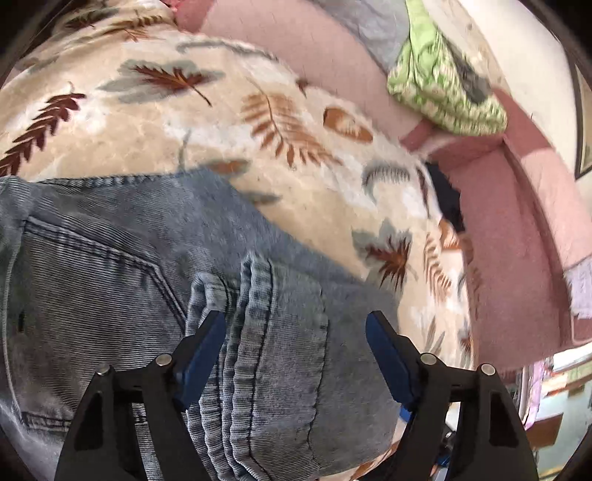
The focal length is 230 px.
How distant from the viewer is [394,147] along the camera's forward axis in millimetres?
490

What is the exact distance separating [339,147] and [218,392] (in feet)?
1.106

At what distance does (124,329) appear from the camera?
0.308 feet

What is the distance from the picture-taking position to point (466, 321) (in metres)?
0.412

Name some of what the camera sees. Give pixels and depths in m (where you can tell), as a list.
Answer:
- leaf-print blanket (155, 122): 0.157 m
- jeans (111, 266): 0.095 m
- pink sheet (303, 44)
- green patterned quilt (444, 89): 0.313 m

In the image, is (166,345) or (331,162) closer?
(166,345)

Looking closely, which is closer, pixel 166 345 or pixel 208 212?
pixel 166 345

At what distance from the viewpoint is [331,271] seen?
18.7 centimetres

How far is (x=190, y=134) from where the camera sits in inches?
6.97

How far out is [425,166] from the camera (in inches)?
22.90

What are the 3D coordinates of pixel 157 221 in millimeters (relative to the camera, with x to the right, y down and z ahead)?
(-88, -21, 125)

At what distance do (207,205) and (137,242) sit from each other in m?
0.056

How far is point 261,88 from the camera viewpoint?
0.263 meters

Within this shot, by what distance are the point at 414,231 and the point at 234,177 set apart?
1.008 ft

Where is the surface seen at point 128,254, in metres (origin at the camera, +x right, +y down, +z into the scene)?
(-0.096, 0.000, 0.105)

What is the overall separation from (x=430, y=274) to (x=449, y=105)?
409mm

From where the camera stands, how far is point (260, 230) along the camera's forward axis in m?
0.167

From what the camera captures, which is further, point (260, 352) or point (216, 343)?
point (260, 352)
